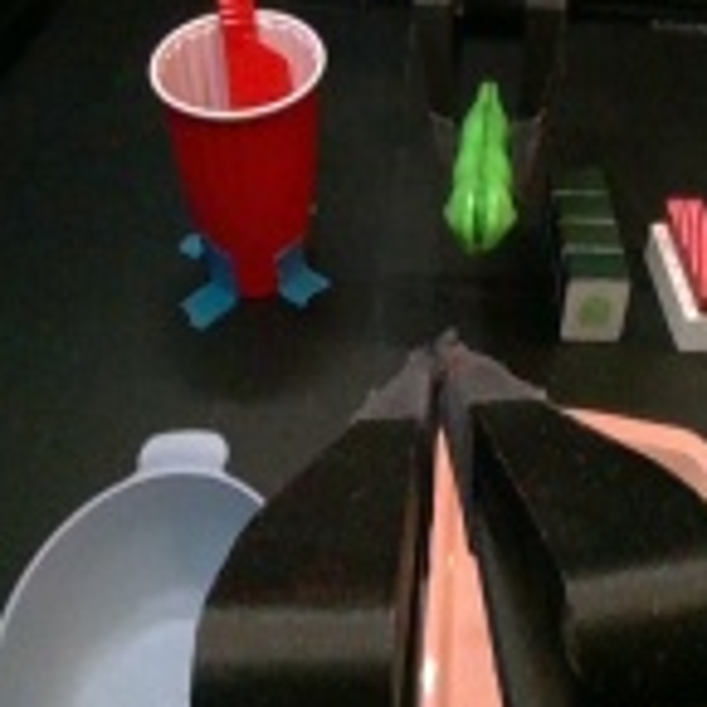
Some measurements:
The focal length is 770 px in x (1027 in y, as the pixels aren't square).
> From where this photo was taken, how far away is the point at (158, 294)? Give it in cm. Roughly is fine.
approx. 49 cm
> Could you estimate how far the point at (138, 597) is from the camera? Give it in cm. Roughly is fine.
approx. 35 cm
> How far off is the point at (431, 319) from the point at (221, 670)? Give it in cm. Roughly is fine.
approx. 41 cm
> What's the distance from my viewpoint to the point at (655, 114)? Give it in cm. Roughly is fine.
approx. 59 cm
> How much farther than the point at (221, 670) is the point at (221, 85) from the camera? Give it in cm. Roughly is fine.
approx. 41 cm
